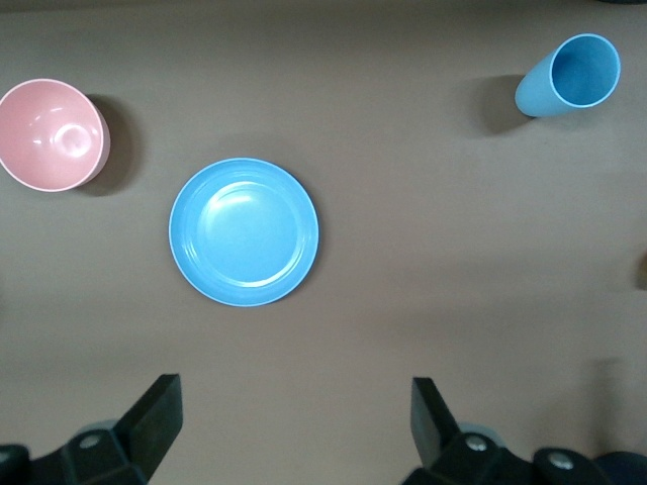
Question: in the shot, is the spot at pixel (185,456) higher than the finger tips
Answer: no

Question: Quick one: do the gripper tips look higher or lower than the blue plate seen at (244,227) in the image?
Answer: lower

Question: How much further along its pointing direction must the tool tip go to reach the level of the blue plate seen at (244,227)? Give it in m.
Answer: 0.384

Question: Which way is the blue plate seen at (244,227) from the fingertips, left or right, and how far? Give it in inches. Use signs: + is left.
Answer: 3.9

